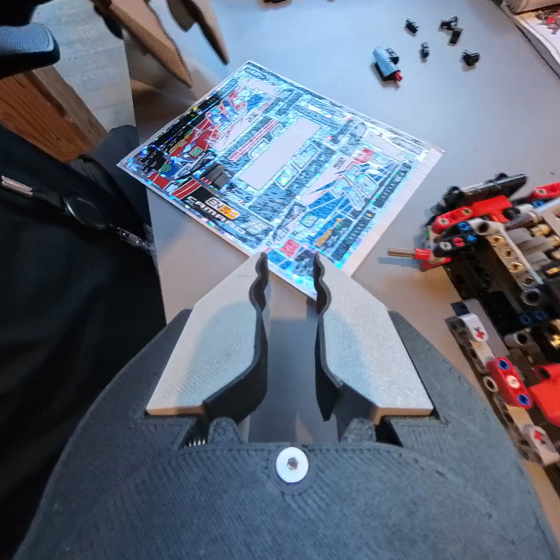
pixel (x=301, y=220) depth (from camera) (cm) = 19.0
depth reading for pixel (x=551, y=143) (cm) = 19.7
distance camera to the model @ (x=522, y=274) (cm) = 12.6
